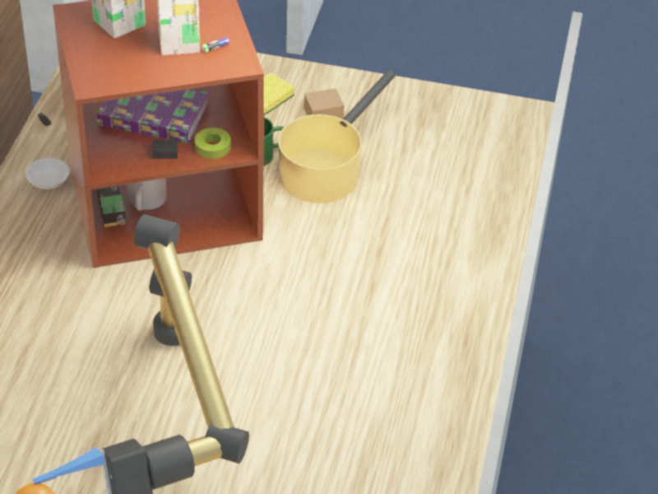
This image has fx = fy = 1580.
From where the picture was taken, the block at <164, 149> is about 9.7 ft away.
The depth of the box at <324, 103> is 11.1 ft.
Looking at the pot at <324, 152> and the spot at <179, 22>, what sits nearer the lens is the spot at <179, 22>.
